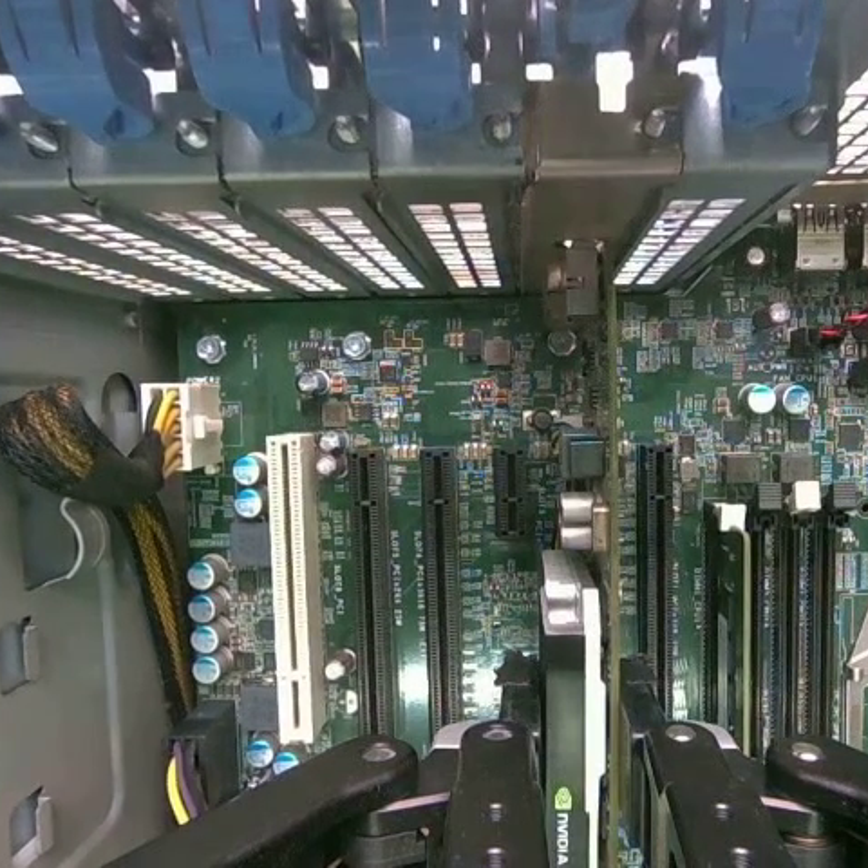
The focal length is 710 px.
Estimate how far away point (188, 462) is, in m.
0.18
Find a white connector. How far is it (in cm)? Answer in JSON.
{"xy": [201, 424], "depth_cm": 18.6}
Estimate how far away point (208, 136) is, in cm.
9.4
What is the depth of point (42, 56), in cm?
8.0
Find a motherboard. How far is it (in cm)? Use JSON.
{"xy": [865, 523], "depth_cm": 20.7}
